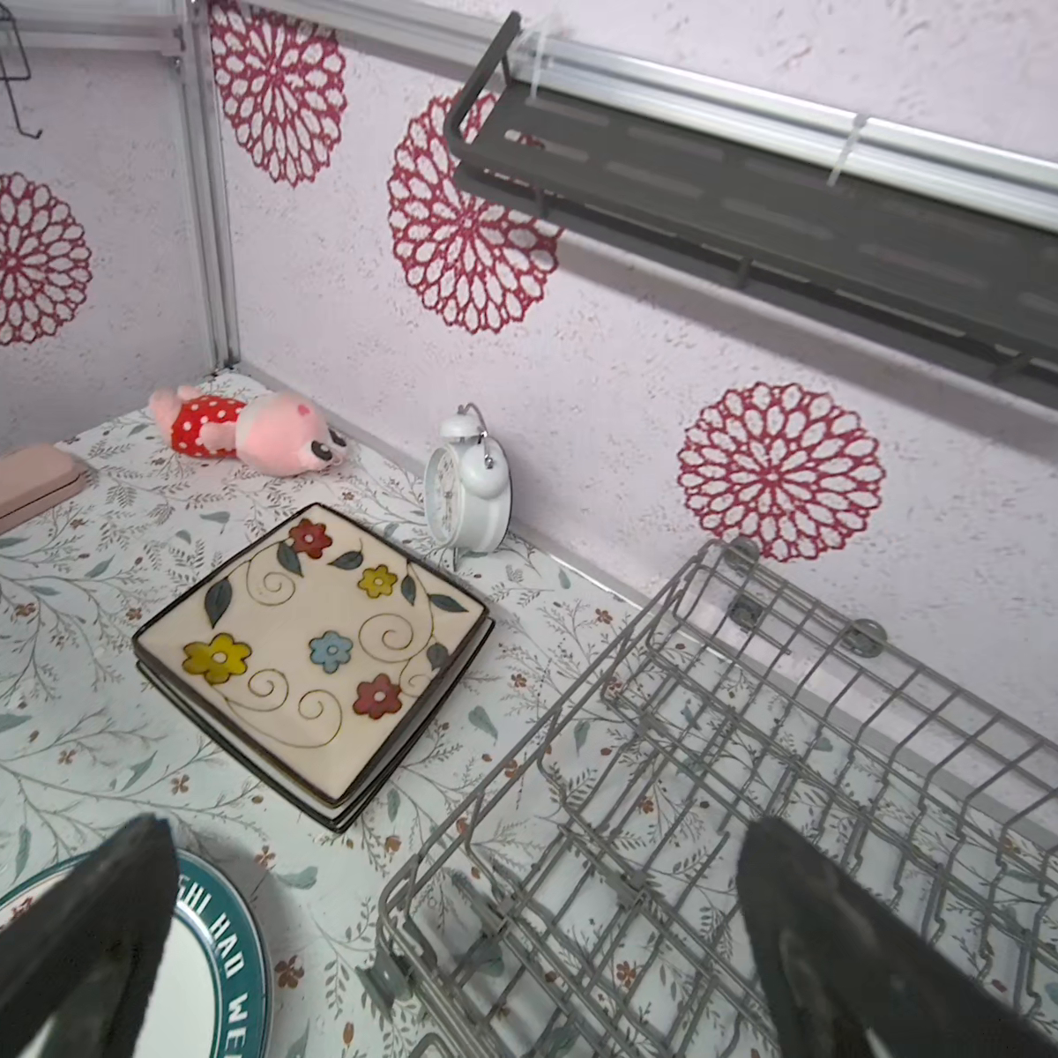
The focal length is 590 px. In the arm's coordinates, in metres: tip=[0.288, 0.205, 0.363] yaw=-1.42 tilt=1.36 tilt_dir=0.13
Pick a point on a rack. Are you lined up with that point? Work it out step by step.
Rack: pixel (563, 935)
Spot straight below the gripper: below the image
Error right in the image ≈ 0.110 m
Error up in the image ≈ 0.103 m
Image right, in the arm's axes = (cos(yaw), sin(yaw)) = (cos(-1.42), sin(-1.42)) = (0.150, -0.989)
Image up, in the arm's axes = (-sin(yaw), cos(yaw)) = (0.989, 0.150)
Move = error right × image right + error up × image up = 0.110 × (0.150, -0.989) + 0.103 × (0.989, 0.150) = (0.118, -0.093) m
Goal = tip + move = (0.288, 0.205) + (0.118, -0.093) = (0.406, 0.112) m
Distance to move = √(0.118² + (-0.093)²) = 0.150 m
Lined up (within 0.02 m)? 0.150 ≥ 0.02, so no
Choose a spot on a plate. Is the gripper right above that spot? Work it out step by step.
Plate: pixel (211, 1001)
Spot straight below the gripper: below the image
Error right in the image ≈ -0.105 m
Error up in the image ≈ 0.059 m
Image right, in the arm's axes = (cos(yaw), sin(yaw)) = (cos(-1.42), sin(-1.42)) = (0.150, -0.989)
Image up, in the arm's axes = (-sin(yaw), cos(yaw)) = (0.989, 0.150)
Move = error right × image right + error up × image up = -0.105 × (0.150, -0.989) + 0.059 × (0.989, 0.150) = (0.043, 0.113) m
Goal = tip + move = (0.288, 0.205) + (0.043, 0.113) = (0.331, 0.318) m
Distance to move = √(0.043² + 0.113²) = 0.121 m
Lined up (within 0.02 m)? 0.121 ≥ 0.02, so no
